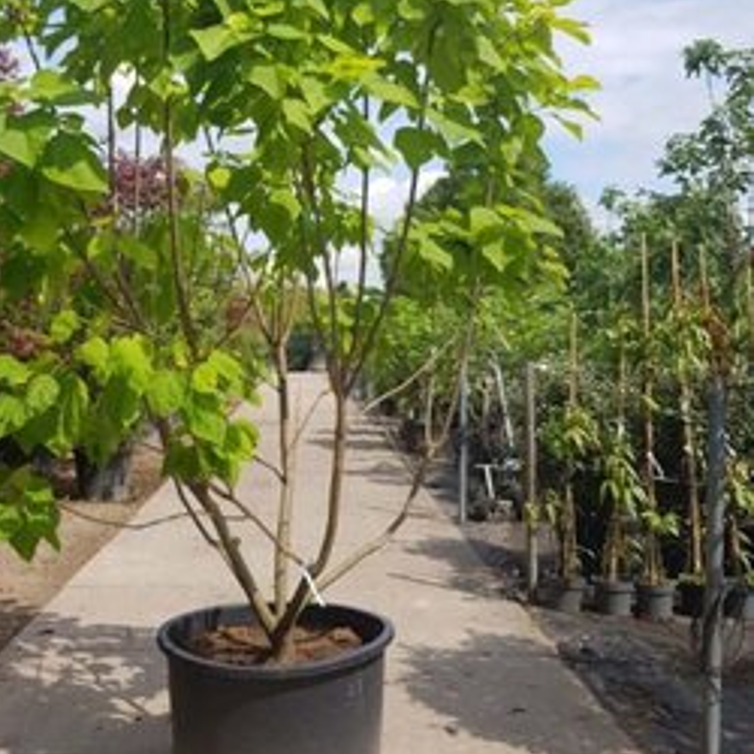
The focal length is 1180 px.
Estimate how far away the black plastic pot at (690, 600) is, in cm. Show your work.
Edges: (692, 577), (692, 618)
True size ≈ 21.9 cm
Size in the image = 618 - 577 = 41 px
Distance = focal length × true size / size in the image = 1180 × 21.9 / 41 = 630.3 cm
